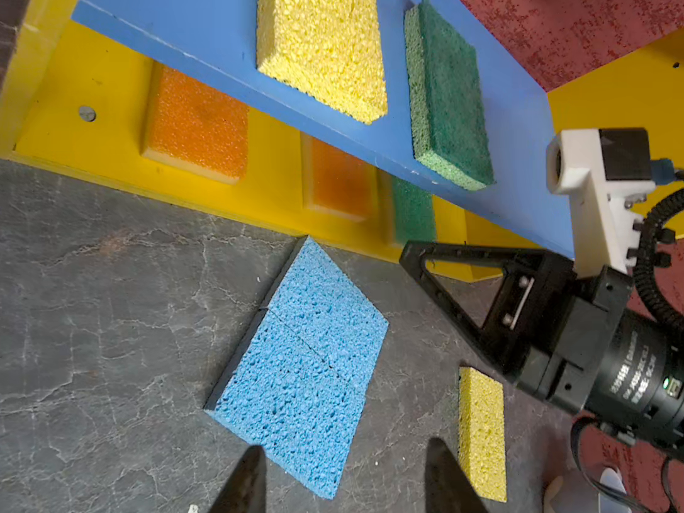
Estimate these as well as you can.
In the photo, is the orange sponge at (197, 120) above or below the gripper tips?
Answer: above
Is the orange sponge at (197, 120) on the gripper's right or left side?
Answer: left
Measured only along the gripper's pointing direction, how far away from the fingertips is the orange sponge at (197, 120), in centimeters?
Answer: 23.5 cm
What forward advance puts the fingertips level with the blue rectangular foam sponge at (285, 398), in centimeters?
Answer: 16.4 cm
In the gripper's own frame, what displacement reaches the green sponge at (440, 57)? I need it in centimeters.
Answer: right: 7.0 cm, up: 5.1 cm, forward: 25.0 cm
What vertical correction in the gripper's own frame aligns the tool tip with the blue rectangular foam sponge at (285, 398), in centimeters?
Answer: down: 16.1 cm
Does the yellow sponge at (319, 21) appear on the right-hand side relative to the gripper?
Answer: no
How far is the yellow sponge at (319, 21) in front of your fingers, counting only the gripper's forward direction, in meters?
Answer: 0.172 m
